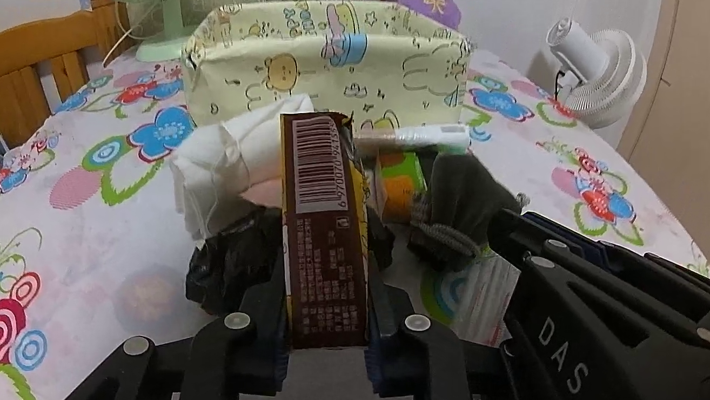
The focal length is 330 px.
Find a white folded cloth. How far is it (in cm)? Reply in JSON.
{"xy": [222, 162], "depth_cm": 13.3}
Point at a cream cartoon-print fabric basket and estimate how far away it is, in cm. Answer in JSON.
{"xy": [319, 63], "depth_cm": 19.5}
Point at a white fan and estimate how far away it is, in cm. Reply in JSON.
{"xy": [595, 75], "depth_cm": 57.0}
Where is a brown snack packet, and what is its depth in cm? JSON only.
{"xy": [323, 220], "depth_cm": 9.0}
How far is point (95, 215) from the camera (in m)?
0.201
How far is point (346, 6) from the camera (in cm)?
31.1
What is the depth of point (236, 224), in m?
0.140
